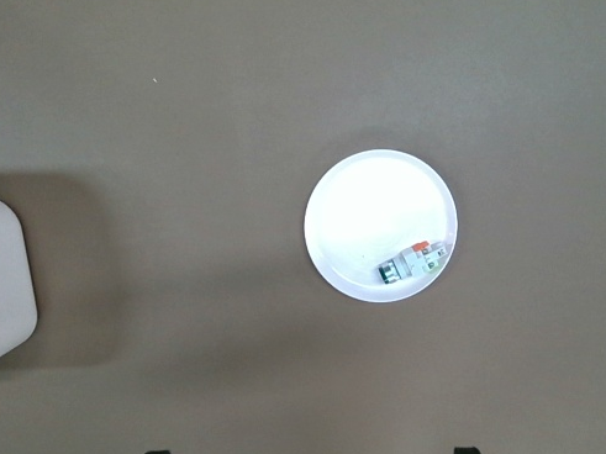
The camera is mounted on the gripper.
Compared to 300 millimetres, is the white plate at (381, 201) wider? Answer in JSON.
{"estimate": false}

